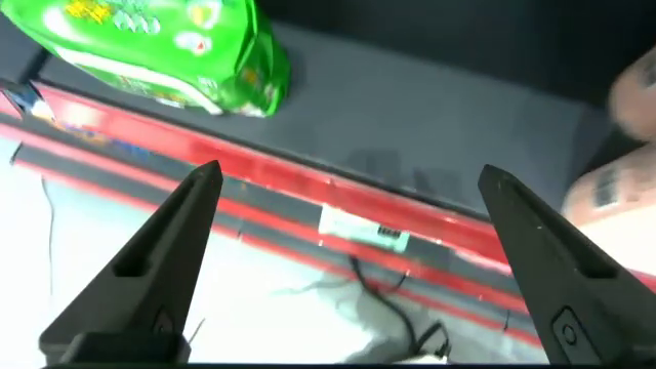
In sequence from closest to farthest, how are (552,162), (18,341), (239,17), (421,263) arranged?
(239,17)
(552,162)
(421,263)
(18,341)

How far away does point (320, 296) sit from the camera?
1.035 meters

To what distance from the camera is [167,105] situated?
308 millimetres

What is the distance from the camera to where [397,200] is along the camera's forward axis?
284 millimetres

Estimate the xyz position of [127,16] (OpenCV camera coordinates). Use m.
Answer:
(-0.135, -0.115, 0.225)

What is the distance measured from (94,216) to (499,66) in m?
1.215

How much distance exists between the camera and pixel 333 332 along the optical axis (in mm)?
1021

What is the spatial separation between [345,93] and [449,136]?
0.101m

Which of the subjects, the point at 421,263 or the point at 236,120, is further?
the point at 421,263

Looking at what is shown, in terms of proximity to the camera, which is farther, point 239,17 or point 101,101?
point 101,101

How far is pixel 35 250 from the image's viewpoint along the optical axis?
106.7cm

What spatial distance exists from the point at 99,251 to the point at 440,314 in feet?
3.545

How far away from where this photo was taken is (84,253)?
1.060 meters

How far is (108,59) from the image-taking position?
23.5 centimetres

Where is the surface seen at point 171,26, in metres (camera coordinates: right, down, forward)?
(-0.103, -0.107, 0.222)

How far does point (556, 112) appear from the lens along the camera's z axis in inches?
11.87

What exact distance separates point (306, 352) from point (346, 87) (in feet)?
3.026

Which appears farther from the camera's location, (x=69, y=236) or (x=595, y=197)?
(x=69, y=236)

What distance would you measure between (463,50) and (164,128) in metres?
0.291

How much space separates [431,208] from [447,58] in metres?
0.147

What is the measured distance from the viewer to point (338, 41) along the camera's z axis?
0.326 meters

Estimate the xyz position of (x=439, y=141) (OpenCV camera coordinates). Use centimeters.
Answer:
(9.8, -4.0, 29.6)

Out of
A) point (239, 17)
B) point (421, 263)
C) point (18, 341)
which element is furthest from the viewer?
point (18, 341)
